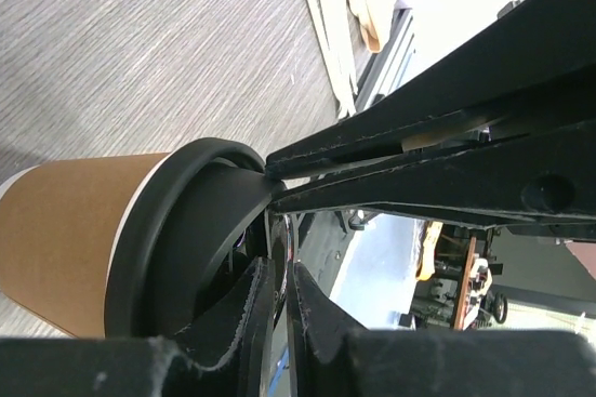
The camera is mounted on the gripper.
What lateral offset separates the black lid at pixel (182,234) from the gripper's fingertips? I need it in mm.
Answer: left 24 millimetres
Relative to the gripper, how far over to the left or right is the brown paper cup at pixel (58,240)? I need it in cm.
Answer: left 6.5 centimetres
